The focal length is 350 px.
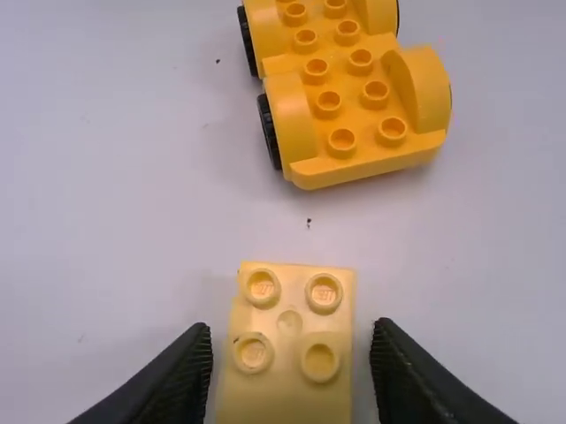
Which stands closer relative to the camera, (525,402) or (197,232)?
(525,402)

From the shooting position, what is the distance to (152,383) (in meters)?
0.061

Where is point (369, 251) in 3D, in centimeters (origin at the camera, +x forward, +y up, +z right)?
(11.5, -1.2, 2.6)

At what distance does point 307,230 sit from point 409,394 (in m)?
0.063

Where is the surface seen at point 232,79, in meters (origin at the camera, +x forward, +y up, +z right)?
(0.152, 0.060, -0.026)

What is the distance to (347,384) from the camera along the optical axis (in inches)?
3.25

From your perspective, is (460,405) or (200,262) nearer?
(460,405)

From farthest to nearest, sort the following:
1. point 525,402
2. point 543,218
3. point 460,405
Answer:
point 543,218
point 525,402
point 460,405

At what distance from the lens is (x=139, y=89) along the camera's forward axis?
0.153m

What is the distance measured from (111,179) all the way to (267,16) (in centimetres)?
8.5

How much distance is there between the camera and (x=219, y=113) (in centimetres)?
14.4

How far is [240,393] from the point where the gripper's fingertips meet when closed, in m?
0.019

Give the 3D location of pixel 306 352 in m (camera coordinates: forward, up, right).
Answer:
(0.083, -0.033, 0.004)

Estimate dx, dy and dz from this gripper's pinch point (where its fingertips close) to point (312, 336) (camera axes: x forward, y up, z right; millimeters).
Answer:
(-9, 4, 5)

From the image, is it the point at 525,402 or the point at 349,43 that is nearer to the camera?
the point at 525,402

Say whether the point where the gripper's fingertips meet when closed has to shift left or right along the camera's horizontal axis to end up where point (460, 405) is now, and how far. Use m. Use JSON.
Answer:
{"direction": "right", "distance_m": 0.026}

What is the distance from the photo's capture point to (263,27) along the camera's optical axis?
123 millimetres

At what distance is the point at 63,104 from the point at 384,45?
0.139m

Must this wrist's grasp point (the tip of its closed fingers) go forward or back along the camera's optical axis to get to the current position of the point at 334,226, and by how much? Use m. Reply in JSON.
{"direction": "forward", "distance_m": 0.025}

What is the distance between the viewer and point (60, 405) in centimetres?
10.2

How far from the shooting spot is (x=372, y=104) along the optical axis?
112mm

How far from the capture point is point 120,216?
0.416 ft

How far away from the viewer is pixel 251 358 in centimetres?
8.5

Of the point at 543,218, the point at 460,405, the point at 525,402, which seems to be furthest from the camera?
the point at 543,218

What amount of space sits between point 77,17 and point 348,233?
0.180 metres

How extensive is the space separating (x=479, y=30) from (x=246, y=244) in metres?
0.142
